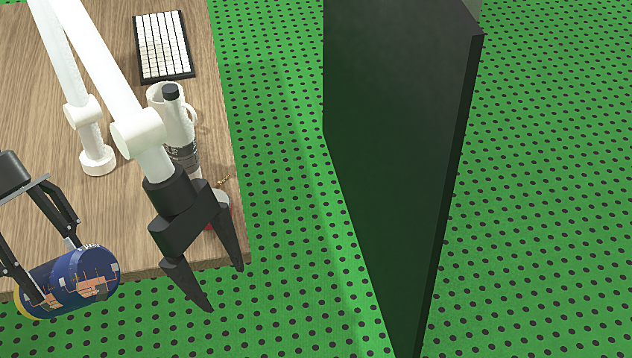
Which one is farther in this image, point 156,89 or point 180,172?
point 156,89

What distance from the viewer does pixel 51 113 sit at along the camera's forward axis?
152.8cm

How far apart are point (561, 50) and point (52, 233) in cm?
226.2

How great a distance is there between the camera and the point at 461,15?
1.026m

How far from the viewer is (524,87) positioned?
8.655 ft

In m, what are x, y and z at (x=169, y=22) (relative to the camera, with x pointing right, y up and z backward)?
(-0.384, 0.409, -1.769)

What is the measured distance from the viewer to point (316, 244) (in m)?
2.078

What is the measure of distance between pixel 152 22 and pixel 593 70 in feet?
5.955

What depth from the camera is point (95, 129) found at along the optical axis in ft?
4.344

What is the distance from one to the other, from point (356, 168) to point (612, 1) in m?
1.868

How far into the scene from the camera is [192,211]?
3.159 feet

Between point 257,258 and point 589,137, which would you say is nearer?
point 257,258

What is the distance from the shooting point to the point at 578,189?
7.352ft

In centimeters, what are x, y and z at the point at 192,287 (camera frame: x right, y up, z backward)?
(-18.0, -15.8, -98.2)

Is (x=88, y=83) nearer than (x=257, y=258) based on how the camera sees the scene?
Yes

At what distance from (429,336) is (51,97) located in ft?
3.770

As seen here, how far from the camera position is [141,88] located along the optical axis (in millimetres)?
1595
